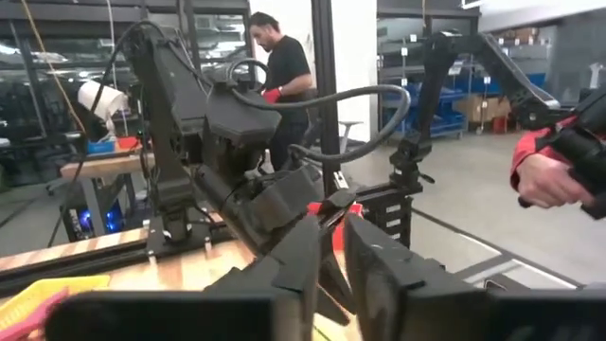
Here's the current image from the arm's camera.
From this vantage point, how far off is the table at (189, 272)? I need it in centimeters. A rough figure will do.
56 centimeters or so.
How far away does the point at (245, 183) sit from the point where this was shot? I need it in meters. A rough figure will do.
About 0.30 meters.
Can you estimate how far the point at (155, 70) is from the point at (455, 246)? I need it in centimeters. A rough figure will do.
They're about 225 centimeters apart.
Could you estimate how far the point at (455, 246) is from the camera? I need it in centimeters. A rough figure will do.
Estimated at 215 centimeters.
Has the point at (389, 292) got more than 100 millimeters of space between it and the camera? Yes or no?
no
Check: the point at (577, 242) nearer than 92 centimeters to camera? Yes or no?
no
